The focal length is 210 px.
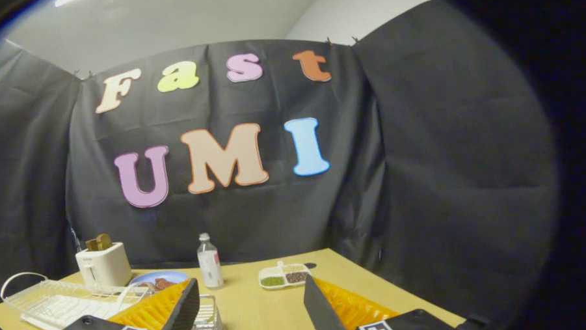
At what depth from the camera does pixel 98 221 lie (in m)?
0.68

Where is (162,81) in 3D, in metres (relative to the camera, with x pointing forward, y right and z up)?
(0.938, -0.678, 0.571)

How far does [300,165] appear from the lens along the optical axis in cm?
92.5

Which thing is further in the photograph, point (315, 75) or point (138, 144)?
point (315, 75)

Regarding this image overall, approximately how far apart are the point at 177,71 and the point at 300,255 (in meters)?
1.24

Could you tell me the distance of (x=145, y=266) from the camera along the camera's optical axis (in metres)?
0.71

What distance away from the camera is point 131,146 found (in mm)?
816

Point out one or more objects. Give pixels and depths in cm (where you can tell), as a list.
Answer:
- small plastic bottle (209, 261): 48.1 cm
- blue plate (177, 276): 52.2 cm
- wooden table (274, 327): 29.3 cm
- white wire dish rack (56, 304)
- white toaster (103, 263): 35.4 cm
- small wire basket (208, 328)

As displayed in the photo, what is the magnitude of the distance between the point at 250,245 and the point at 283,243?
0.14 m

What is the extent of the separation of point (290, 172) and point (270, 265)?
1.473 feet

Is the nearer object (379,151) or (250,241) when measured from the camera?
(250,241)

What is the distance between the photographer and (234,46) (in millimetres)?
1074

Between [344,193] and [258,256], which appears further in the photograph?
[344,193]

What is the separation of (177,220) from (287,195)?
0.50 meters

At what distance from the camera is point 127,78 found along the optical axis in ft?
2.91

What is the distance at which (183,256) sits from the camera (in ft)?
2.54

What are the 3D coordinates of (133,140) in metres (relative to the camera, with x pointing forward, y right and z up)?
(0.824, -0.756, 0.172)

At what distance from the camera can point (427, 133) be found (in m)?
0.76
